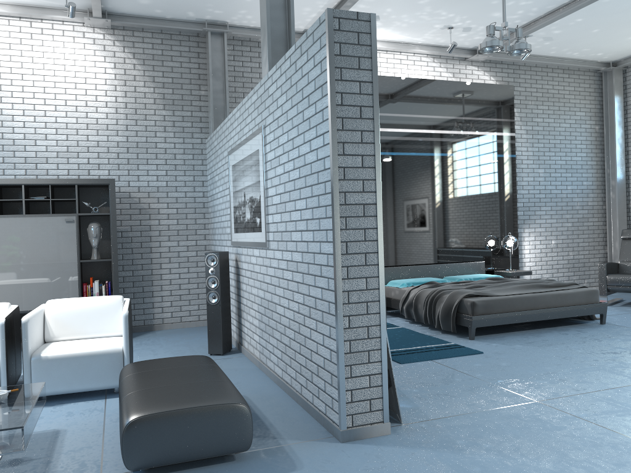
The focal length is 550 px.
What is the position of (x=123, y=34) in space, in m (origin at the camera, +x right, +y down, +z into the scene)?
(-2.46, -2.59, 7.00)

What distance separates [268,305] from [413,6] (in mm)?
4440

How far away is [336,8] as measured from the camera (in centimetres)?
678

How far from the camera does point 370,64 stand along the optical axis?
10.6 feet

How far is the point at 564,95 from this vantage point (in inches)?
373

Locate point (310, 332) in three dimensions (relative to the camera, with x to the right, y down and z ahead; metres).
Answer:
(-0.03, 0.63, 3.61)

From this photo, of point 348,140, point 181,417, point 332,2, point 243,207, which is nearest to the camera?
point 181,417

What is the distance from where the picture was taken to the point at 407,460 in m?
2.88

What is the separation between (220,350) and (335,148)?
3.07 metres

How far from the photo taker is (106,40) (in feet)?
22.7

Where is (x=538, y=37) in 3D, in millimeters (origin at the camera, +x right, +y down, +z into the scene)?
(3324, -2967, 8132)

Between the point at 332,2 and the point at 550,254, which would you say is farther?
the point at 550,254

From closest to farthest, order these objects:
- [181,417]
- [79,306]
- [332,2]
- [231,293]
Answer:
[181,417], [79,306], [231,293], [332,2]

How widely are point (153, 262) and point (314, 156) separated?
434cm

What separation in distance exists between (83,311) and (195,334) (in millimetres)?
2151

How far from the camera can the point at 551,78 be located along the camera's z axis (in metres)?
9.38

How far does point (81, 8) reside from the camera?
21.6 ft

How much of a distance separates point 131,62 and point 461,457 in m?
6.22

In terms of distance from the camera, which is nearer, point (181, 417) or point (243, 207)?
point (181, 417)

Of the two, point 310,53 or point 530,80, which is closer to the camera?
point 310,53

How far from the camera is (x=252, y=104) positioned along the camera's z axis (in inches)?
192

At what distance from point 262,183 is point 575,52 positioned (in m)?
6.86

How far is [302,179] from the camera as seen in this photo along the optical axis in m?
3.66
